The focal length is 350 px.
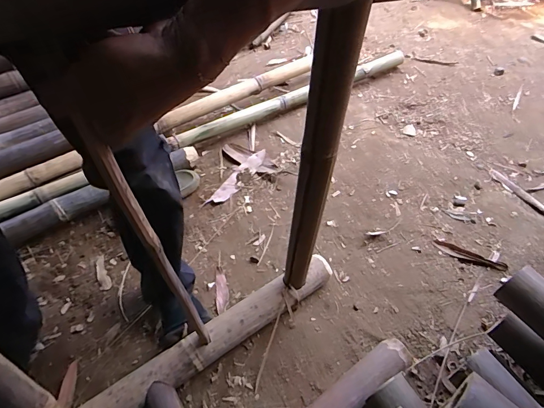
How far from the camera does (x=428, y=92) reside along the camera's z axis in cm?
137.1

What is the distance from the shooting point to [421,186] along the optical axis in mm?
1020

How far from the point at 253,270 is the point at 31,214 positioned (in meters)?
0.598

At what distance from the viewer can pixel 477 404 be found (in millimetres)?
311

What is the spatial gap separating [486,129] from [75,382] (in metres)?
1.406

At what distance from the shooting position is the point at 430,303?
78.6 centimetres

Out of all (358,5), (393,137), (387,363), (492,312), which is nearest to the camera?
(358,5)

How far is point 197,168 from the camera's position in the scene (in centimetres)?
115.7

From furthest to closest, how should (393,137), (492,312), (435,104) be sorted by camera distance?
(435,104) → (393,137) → (492,312)

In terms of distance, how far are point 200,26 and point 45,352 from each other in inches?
33.81

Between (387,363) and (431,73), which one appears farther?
(431,73)

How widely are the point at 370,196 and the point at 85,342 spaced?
0.805 metres

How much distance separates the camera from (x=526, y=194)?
99.0 centimetres

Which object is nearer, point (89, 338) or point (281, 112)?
point (89, 338)

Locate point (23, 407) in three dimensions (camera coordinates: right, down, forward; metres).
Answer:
(-0.363, 0.299, 0.559)

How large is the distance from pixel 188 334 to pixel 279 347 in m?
0.193

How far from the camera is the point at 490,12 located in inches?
71.78

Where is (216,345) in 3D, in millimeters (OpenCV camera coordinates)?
(-109, 284, 723)

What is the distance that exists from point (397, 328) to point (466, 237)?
330 mm

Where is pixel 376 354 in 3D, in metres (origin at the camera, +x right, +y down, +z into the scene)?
(0.205, 0.292, 0.672)

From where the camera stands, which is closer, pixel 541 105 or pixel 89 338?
pixel 89 338

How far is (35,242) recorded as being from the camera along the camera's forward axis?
1.009 meters

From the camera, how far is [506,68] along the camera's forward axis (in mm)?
1427
